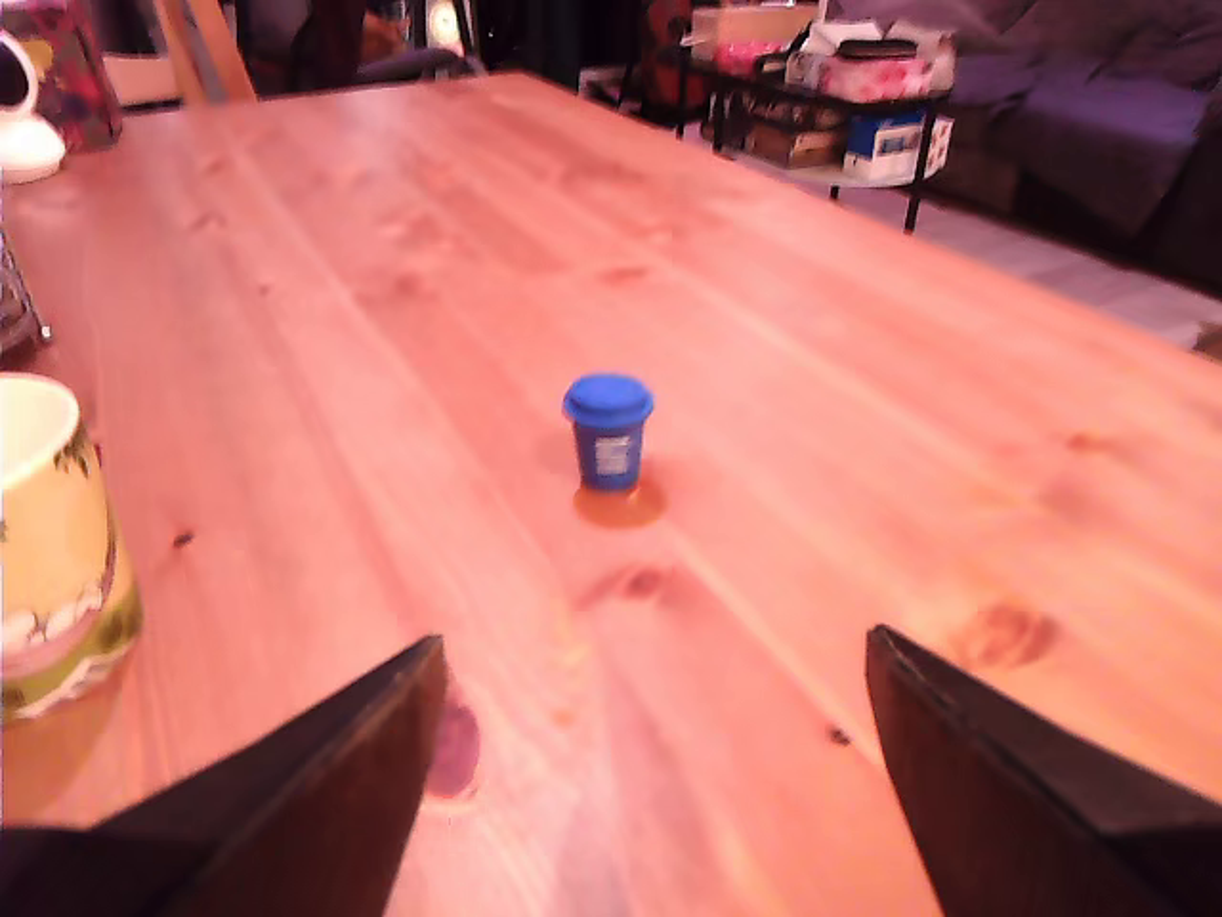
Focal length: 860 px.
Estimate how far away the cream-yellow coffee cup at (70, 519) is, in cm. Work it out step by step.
Physical span ~ 9.6 cm
Edge pixels: (67, 389), (75, 700)
Apparent span = sqrt((75 - 67)**2 + (700 - 389)**2) = 311 px
Distance from the camera = focal length * physical span / apparent span = 860 * 9.6 / 311 = 26.5 cm
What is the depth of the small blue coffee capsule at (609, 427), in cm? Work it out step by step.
Physical span ~ 4.9 cm
Edge pixels: (609, 373), (609, 491)
Apparent span = 491 - 373 = 118 px
Distance from the camera = focal length * physical span / apparent span = 860 * 4.9 / 118 = 35.7 cm
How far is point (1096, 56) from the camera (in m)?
2.755
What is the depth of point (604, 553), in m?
0.324
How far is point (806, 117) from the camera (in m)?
2.432
